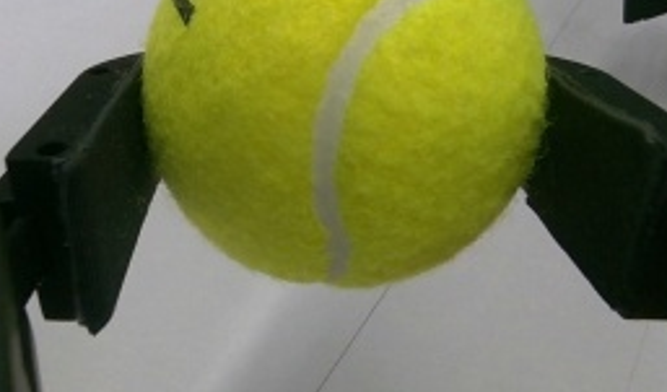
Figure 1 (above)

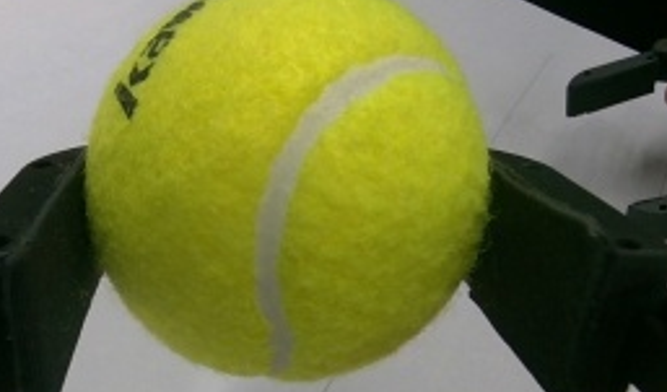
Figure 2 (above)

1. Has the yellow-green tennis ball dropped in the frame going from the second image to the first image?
no
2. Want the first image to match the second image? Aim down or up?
up
